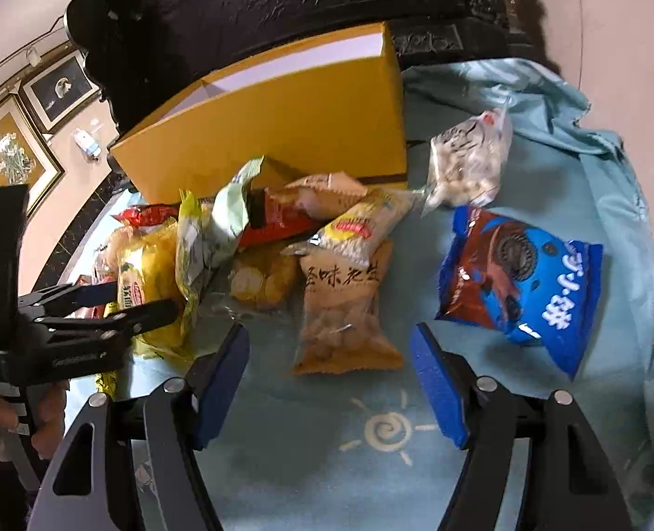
What's the distance to the surface at (x=204, y=409) from the camera position? In centimetres, please. Roughly is fine. Number only.
7

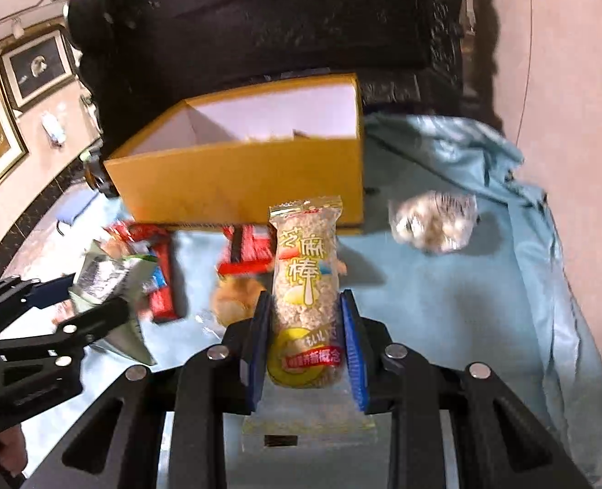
What's the distance to the surface at (x=205, y=174) from the camera position? In centimetres, please. Roughly is fine. Number only.
28

